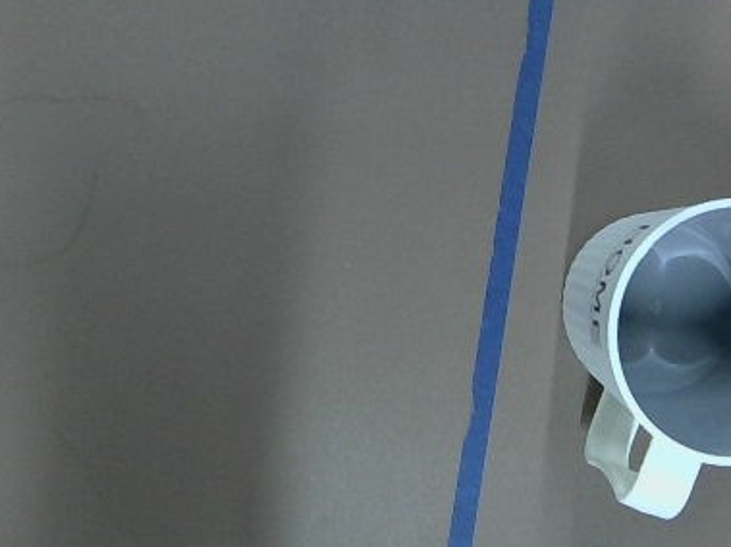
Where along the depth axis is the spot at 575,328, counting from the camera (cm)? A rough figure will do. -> around 34 cm
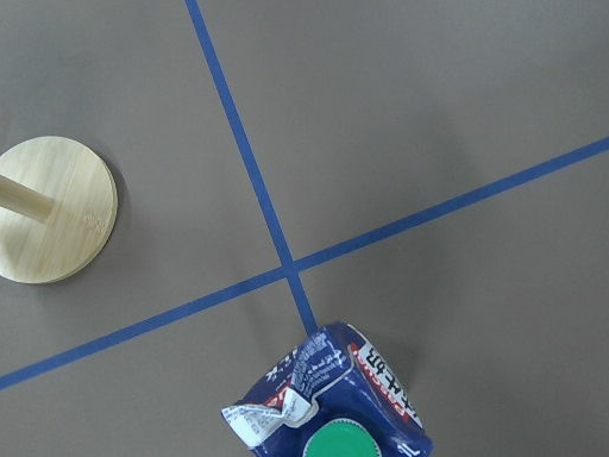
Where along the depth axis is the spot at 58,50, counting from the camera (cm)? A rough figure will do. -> around 51 cm
